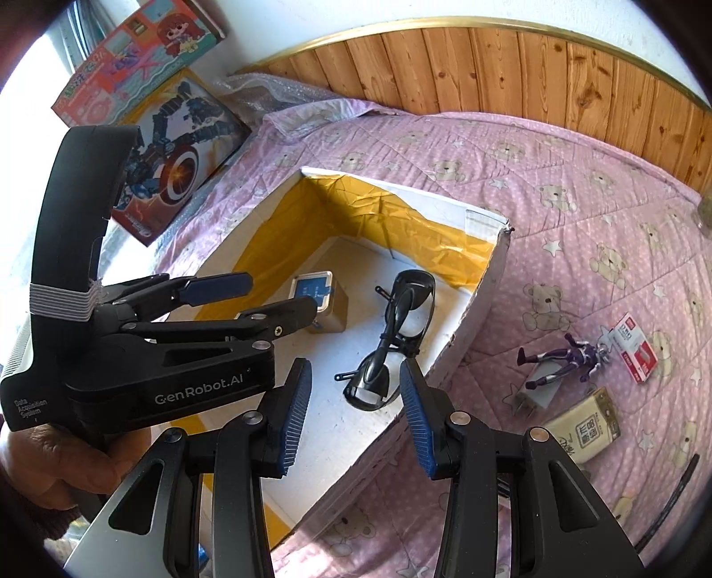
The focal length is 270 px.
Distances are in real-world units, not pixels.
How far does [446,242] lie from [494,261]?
0.245 feet

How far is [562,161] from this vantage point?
0.320 meters

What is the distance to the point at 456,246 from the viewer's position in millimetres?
216

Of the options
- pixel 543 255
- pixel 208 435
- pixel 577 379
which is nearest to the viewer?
pixel 208 435

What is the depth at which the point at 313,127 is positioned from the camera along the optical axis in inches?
22.30

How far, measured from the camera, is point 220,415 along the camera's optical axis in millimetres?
275

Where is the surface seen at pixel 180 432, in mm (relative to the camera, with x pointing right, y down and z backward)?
(-54, 43, -65)

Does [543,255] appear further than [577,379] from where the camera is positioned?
Yes

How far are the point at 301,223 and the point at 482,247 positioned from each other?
20.6 cm

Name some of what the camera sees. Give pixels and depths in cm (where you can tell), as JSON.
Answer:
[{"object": "beige packet", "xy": [583, 427]}, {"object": "red-and-white pack", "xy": [634, 351]}, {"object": "glasses", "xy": [392, 342]}, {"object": "purple figurine", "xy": [581, 357], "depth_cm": 17.4}, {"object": "pink bear-print quilt", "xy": [578, 222], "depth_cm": 26.2}, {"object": "tin", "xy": [321, 298]}]

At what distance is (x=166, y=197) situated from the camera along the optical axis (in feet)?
1.867

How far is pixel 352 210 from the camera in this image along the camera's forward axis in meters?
0.284

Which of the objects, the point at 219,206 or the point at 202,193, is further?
the point at 202,193

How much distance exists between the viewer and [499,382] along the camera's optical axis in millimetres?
214

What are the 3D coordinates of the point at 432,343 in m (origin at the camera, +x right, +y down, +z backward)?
(0.077, 0.047, -0.255)

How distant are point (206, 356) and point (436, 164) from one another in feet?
1.397

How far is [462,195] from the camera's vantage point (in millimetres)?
341

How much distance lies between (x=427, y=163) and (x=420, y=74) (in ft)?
0.792
